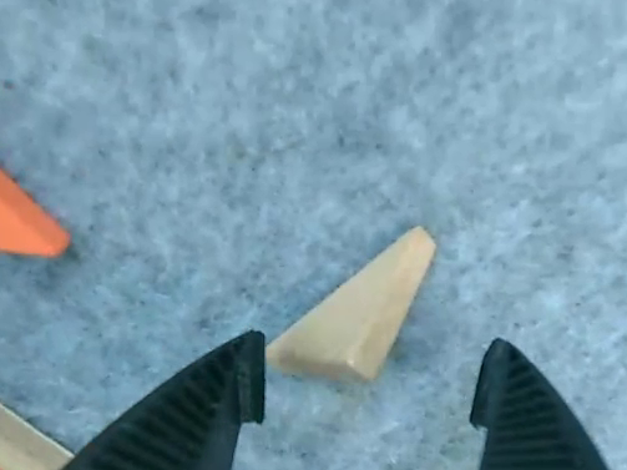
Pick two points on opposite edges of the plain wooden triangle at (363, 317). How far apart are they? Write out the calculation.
Real size ~ 1.7 cm
Edges: (339, 287), (389, 349)
Size in pixels = sqrt((389 - 339)**2 + (349 - 287)**2) = 80 px
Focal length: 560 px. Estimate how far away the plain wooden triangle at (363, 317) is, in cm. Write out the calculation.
Distance from the camera = focal length * real size / size in pixels = 560 * 1.7 / 80 = 11.9 cm
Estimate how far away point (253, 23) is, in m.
0.106
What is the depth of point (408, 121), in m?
0.112
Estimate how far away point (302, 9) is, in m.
0.105
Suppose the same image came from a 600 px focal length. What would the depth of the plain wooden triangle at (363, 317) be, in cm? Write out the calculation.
Distance from the camera = focal length * real size / size in pixels = 600 * 1.7 / 80 = 12.8 cm
